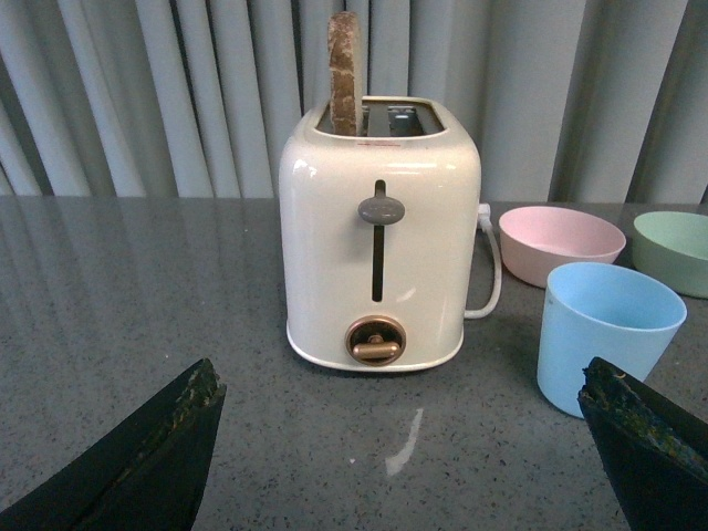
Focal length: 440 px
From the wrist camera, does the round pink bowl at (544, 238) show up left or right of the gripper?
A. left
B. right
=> B. right
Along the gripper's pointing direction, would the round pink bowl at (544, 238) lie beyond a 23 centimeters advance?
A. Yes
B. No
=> A. Yes
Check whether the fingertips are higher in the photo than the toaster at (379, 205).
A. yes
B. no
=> B. no
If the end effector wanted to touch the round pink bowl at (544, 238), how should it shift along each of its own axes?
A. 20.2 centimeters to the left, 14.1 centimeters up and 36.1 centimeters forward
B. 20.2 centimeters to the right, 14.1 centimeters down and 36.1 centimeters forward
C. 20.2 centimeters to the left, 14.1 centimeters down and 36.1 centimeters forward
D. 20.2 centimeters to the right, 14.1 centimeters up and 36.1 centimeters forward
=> B. 20.2 centimeters to the right, 14.1 centimeters down and 36.1 centimeters forward
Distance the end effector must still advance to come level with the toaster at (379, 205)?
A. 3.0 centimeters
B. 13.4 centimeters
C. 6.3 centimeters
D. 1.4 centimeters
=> B. 13.4 centimeters
